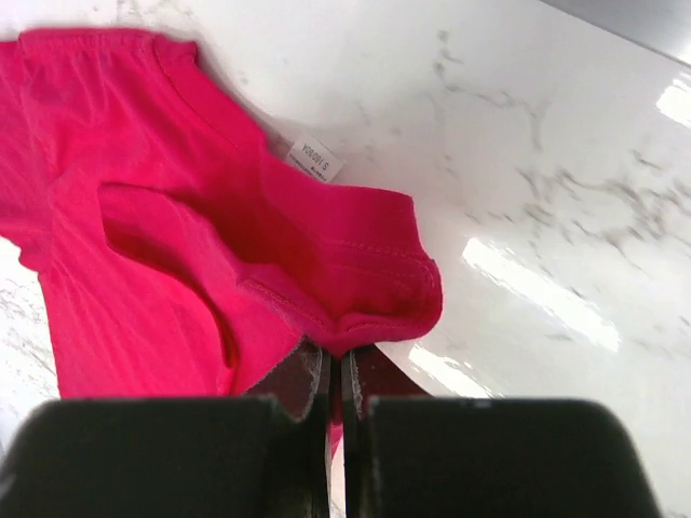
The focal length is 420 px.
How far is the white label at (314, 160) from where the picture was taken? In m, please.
roughly 0.190 m
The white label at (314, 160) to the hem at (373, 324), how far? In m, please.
roughly 0.093 m
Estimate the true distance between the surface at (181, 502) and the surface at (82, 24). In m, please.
roughly 0.280 m
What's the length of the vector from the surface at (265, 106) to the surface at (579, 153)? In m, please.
roughly 0.130 m
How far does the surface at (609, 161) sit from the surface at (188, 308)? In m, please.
roughly 0.224 m
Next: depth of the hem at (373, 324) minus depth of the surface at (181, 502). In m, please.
roughly 0.096 m
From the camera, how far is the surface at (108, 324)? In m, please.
roughly 0.309 m
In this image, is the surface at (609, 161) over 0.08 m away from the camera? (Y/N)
Y
